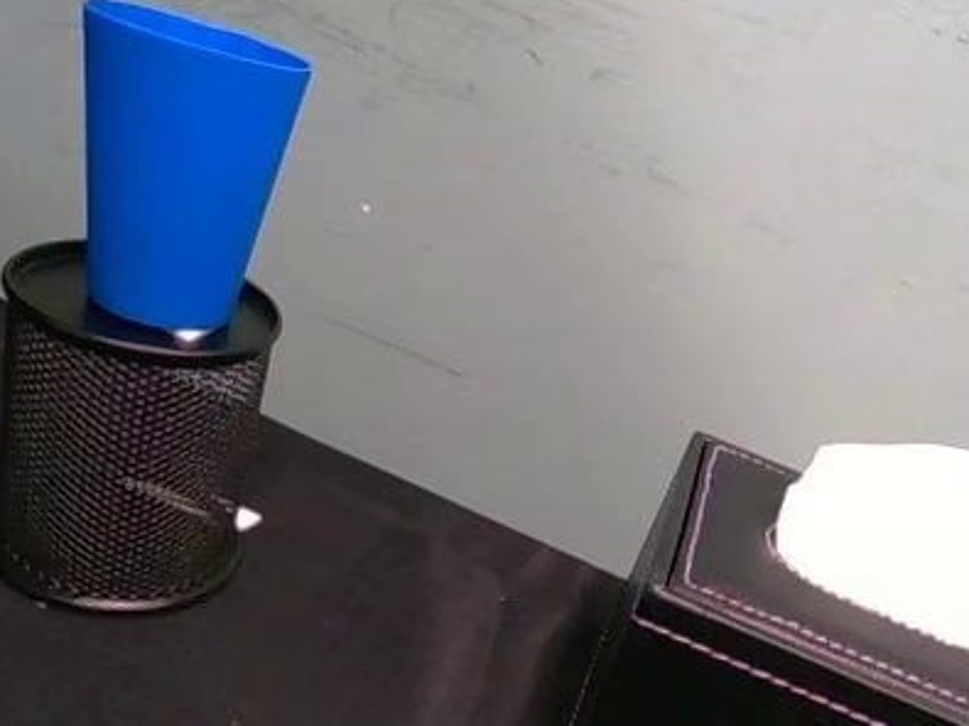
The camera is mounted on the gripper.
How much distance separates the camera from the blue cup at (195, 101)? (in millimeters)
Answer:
Approximately 252 millimeters.
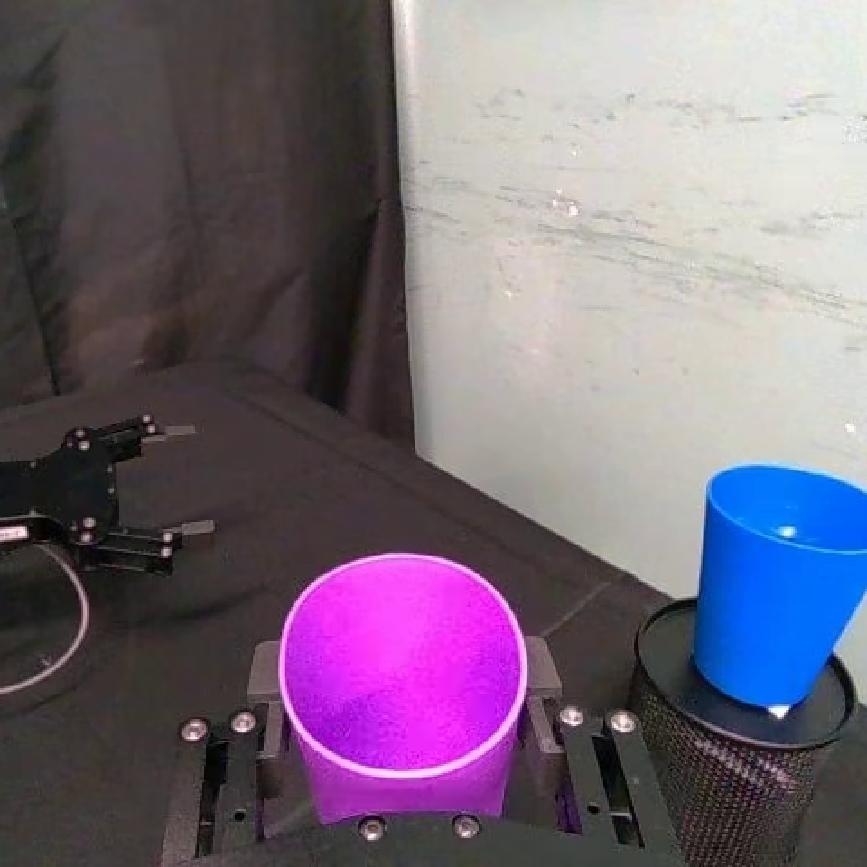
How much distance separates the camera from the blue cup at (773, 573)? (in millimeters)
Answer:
Approximately 249 millimeters.
